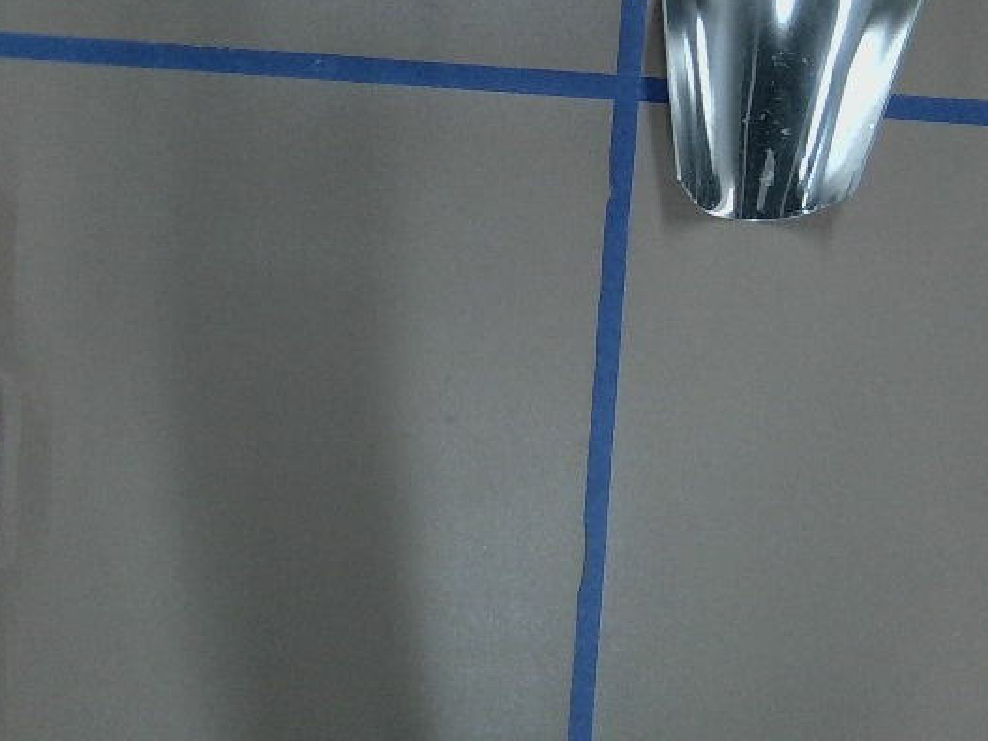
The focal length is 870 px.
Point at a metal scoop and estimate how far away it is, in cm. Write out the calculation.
Pixel: (792, 19)
Endpoints: (664, 30), (912, 30)
Size in pixels = 912 - 664 = 248 px
Actual size ≈ 9.0 cm
Depth = focal length × actual size / size in pixels = 870 × 9.0 / 248 = 31.6 cm
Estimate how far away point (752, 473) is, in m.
0.36
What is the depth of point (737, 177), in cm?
33.4
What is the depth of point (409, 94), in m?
0.34
